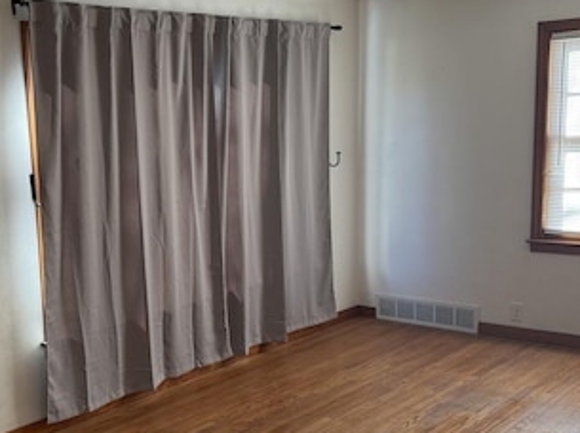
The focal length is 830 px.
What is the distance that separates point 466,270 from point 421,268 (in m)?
0.35

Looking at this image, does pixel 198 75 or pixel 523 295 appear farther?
pixel 523 295

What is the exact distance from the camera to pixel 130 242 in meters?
4.48

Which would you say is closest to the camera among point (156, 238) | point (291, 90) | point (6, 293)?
point (6, 293)

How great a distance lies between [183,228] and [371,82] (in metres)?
2.25

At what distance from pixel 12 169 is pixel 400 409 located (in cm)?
240

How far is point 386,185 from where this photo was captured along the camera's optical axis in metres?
6.41

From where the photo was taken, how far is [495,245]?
235 inches

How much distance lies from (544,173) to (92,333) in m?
3.19

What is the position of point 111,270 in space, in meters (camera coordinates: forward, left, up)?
(4.37, 0.96, -0.29)

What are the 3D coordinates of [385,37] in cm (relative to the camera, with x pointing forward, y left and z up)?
(632, -68, 131)

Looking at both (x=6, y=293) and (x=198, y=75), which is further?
(x=198, y=75)

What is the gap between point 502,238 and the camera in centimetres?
593

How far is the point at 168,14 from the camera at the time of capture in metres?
4.67

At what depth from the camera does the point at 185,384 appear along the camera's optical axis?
4911mm

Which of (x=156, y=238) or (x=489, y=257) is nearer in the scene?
(x=156, y=238)

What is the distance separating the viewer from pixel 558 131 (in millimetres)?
5696

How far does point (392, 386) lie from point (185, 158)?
5.91ft

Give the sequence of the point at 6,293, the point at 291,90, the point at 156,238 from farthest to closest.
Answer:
the point at 291,90 → the point at 156,238 → the point at 6,293

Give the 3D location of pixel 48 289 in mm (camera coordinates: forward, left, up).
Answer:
(4050, 1211, -366)

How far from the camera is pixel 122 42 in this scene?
174 inches

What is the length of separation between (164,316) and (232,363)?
0.76 meters

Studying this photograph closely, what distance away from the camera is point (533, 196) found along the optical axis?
5786 mm
